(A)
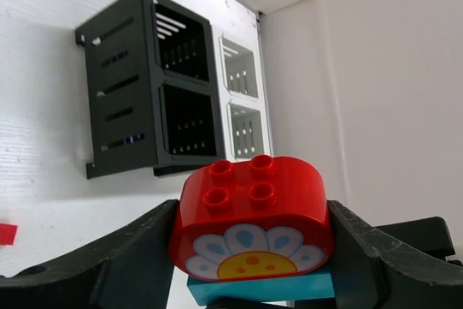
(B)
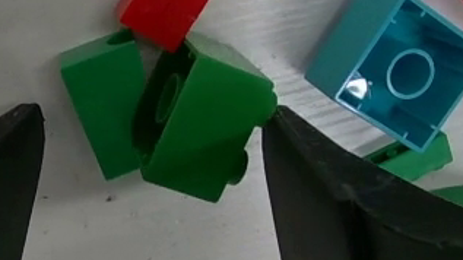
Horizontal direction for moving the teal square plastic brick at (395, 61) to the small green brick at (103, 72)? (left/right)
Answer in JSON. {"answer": "left"}
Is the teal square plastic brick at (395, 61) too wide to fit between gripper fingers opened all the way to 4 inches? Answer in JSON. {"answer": false}
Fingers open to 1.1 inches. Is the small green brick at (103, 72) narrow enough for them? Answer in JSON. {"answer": true}
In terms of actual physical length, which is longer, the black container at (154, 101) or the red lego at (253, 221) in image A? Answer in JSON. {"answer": "black container"}
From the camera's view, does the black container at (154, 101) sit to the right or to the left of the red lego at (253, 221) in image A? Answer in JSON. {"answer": "left"}
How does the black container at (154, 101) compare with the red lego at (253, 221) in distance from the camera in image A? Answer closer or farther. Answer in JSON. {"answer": "farther"}
